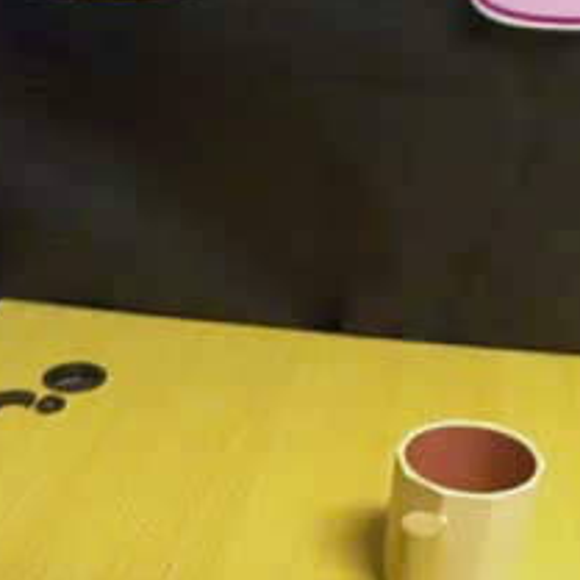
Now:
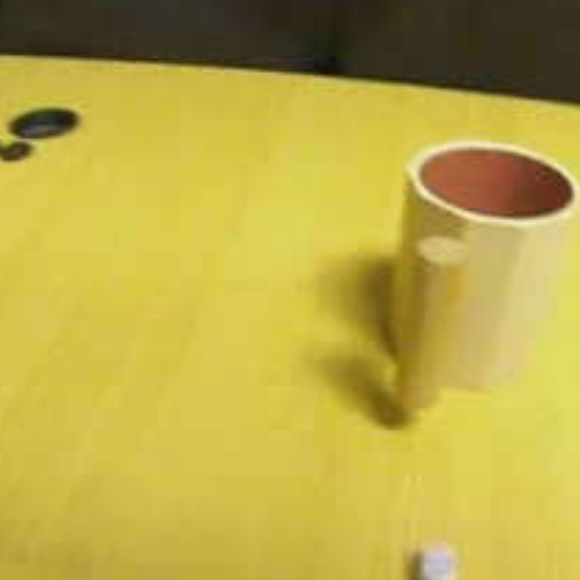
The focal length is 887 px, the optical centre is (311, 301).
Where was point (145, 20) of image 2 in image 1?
[165, 275]
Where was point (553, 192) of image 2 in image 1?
[520, 466]
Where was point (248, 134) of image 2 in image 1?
[257, 386]
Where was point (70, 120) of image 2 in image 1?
[98, 375]
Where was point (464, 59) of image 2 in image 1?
[452, 318]
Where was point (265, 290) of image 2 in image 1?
[273, 536]
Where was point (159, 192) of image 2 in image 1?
[179, 445]
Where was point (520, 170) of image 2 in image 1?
[492, 446]
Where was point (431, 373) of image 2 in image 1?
out of view
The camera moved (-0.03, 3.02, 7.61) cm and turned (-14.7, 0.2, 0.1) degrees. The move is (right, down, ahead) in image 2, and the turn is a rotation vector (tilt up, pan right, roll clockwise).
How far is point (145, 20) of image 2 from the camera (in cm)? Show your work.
Same point in image 1: (165, 275)
Lens distortion: too large to triangulate
Depth by eye ≈ 64.3 cm
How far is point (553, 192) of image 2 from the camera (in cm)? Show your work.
Same point in image 1: (520, 466)
Lens distortion: too large to triangulate
Depth by eye ≈ 38.2 cm
